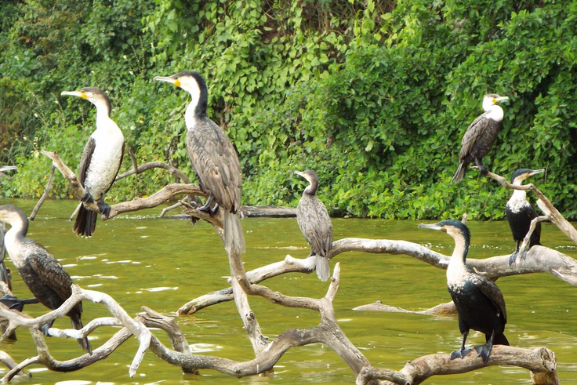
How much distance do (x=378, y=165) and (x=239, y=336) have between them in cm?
1432

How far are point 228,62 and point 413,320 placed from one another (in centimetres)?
1854

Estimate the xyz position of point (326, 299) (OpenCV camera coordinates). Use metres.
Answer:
(0.20, 0.56, 8.48)

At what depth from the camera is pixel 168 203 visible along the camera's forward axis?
3026 centimetres

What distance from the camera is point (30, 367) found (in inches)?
396

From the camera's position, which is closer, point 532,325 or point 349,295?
point 532,325

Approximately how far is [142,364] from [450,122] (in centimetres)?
1396

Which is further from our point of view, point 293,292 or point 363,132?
point 363,132

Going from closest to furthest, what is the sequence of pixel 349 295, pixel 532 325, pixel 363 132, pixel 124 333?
1. pixel 124 333
2. pixel 532 325
3. pixel 349 295
4. pixel 363 132

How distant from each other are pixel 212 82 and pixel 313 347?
67.4ft

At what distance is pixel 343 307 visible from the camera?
13154mm

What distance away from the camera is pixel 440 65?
79.8 feet

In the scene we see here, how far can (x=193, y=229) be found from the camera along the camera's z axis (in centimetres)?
2278

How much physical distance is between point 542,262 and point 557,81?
1080cm

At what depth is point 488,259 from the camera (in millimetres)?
11512

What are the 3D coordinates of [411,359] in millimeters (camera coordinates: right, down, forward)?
(755, 1028, 10090)

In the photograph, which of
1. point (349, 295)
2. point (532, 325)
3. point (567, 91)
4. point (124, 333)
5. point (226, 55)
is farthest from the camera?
point (226, 55)

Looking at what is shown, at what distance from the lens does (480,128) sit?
15489 millimetres

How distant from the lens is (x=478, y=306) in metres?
8.14

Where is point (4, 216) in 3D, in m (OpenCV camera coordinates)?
(-1.82, 0.15, 10.51)

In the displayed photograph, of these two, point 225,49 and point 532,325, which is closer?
point 532,325

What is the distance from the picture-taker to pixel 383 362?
32.7ft

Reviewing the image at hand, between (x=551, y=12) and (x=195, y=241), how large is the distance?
5.53 meters
